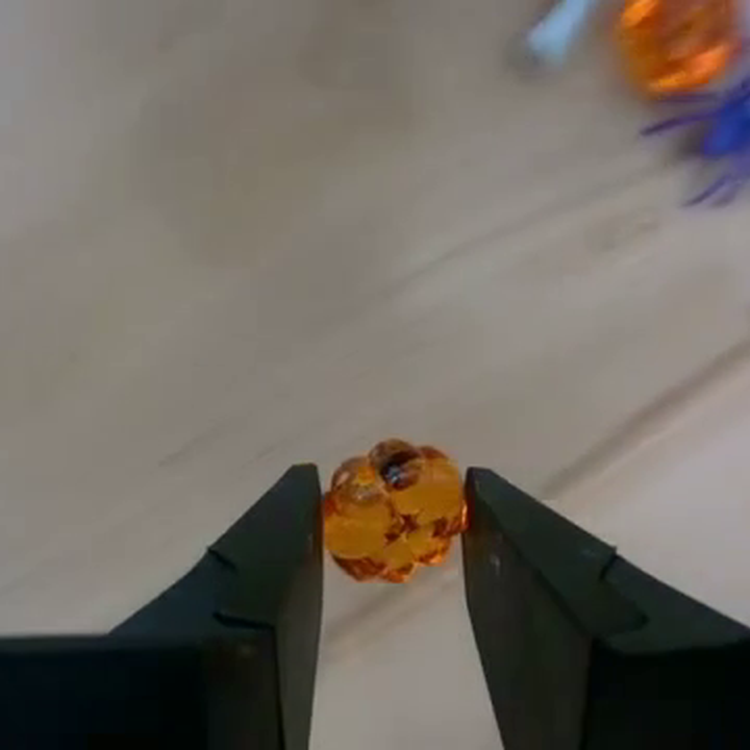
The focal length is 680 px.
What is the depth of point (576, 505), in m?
0.156
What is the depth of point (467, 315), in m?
0.144
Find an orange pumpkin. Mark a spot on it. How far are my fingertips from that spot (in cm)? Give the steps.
Where the fingertips would meet: pixel (393, 499), depth ≈ 11.0 cm
Orange pumpkin: pixel (392, 511), depth ≈ 9.7 cm
Ahead = object depth - fingertip depth = 9.7 - 11.0 = -1.3 cm
Right of the fingertips ≈ -0.1 cm
Down from the fingertips ≈ 0.0 cm
Straight-line distance = √(ahead² + right² + down²) = √((-1.3)² + (-0.1)² + 0.0²) = 1.3 cm
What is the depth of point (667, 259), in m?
0.148
